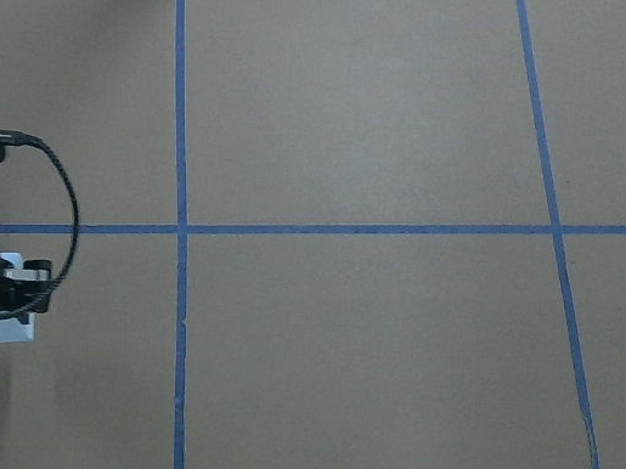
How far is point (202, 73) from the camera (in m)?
0.971
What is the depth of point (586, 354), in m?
0.854
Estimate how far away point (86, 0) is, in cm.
101.0
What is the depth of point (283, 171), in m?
0.927
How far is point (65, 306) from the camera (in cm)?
86.7
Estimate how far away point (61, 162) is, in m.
0.922
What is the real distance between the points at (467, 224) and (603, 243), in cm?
14.4
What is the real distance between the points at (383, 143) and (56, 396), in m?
0.450
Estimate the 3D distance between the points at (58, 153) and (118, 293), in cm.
17.7
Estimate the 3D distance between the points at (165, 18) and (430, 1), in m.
0.317
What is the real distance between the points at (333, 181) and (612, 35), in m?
0.385
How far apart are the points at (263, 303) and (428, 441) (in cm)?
21.2
